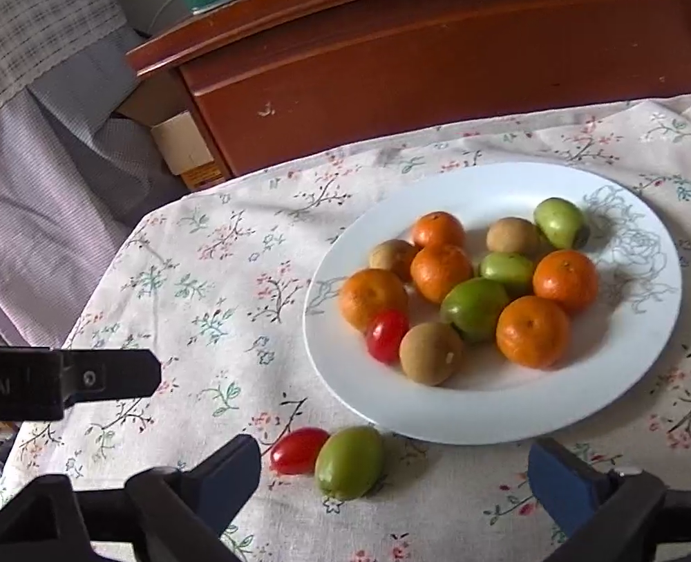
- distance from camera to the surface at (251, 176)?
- The surface at (251, 176) sits about 45.4 cm away.
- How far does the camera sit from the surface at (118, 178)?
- Roughly 59.2 cm from the viewpoint.
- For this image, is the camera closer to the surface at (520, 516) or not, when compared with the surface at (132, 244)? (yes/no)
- Yes
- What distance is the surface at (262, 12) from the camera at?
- About 33.3 cm.
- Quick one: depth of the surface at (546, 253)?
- Close to 26.0 cm.
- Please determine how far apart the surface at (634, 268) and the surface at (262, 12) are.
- Just about 29.7 cm.
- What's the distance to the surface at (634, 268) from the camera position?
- The depth is 23.2 cm.
